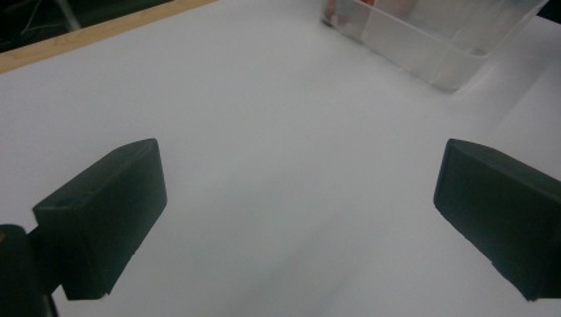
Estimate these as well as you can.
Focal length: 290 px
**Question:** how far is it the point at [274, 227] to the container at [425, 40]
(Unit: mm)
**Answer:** 264 mm

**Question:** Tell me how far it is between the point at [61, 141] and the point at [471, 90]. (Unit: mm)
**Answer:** 437 mm

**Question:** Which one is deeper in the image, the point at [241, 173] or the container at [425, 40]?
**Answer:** the container at [425, 40]

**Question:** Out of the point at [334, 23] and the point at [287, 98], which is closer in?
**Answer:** the point at [287, 98]

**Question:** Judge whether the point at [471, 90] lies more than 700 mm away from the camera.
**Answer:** no

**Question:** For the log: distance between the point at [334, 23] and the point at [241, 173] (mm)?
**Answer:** 269 mm

